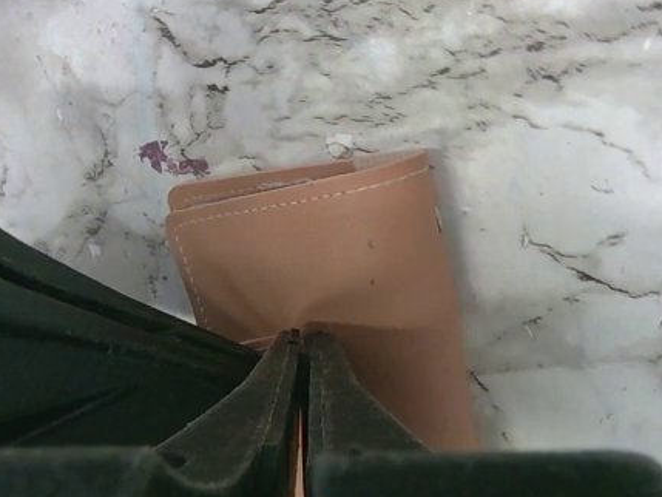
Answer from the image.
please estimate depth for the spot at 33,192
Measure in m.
approx. 0.209 m
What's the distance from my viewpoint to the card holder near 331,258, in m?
approx. 0.142 m
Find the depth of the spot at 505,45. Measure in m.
approx. 0.125 m
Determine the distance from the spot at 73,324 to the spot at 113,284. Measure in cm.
approx. 8.8 cm
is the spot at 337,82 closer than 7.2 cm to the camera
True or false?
false
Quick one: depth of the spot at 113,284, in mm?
approx. 204 mm
